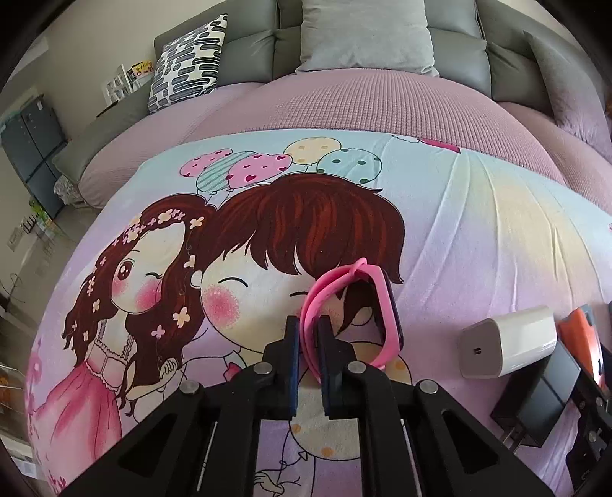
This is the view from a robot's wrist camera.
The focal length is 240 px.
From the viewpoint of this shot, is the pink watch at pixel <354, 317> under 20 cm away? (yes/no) yes
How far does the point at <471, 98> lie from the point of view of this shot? Its depth is about 32.0 cm.
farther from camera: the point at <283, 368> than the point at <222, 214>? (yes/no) no
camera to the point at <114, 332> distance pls Roughly 13.2 cm.
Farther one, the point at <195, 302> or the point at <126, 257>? I think the point at <126, 257>.
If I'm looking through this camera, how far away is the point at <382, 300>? 10.5 cm from the camera.
